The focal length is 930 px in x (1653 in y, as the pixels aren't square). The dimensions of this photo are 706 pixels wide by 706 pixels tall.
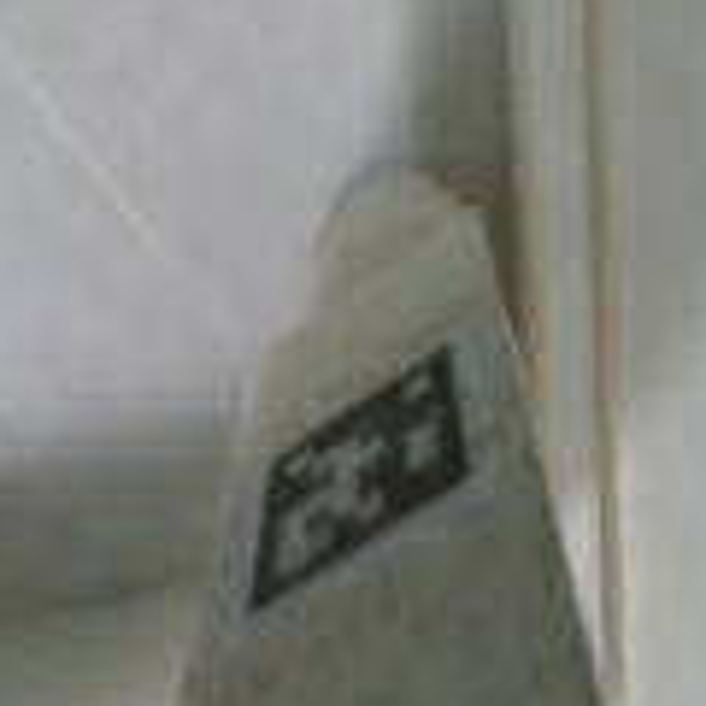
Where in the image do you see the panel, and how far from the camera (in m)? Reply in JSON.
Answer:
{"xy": [50, 108], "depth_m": 0.141}

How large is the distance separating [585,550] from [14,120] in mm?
91

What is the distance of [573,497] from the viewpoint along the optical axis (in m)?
0.125

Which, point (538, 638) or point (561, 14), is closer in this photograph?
point (538, 638)

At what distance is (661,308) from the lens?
120mm

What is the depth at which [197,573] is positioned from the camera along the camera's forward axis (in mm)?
152

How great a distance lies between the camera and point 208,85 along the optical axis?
14.0cm

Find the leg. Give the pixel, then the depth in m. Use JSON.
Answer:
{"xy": [403, 579], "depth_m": 0.073}

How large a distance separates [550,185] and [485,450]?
43 millimetres

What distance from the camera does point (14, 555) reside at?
0.152 meters

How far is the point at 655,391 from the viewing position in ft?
0.399

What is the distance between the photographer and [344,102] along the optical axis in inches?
5.53

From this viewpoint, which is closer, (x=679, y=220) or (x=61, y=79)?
(x=679, y=220)

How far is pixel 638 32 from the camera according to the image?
0.114 meters

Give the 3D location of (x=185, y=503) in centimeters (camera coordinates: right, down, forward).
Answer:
(-2.7, 1.4, 15.0)

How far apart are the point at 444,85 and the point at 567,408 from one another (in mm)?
35

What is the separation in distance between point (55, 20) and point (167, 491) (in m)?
0.044

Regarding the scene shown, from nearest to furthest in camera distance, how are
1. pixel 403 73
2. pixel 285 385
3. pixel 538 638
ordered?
pixel 538 638, pixel 285 385, pixel 403 73

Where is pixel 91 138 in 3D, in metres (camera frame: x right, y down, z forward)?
(-0.040, -0.018, 0.141)
